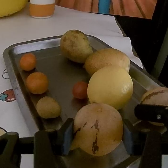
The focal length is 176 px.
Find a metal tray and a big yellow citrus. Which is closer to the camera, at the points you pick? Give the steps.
Metal tray: pixel (11, 68), depth: about 25.0 cm
Big yellow citrus: pixel (110, 87), depth: about 20.1 cm
Comparison: 20.1 < 25.0
Closer: big yellow citrus
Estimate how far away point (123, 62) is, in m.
0.249
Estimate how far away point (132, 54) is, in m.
0.386
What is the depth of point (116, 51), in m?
0.260
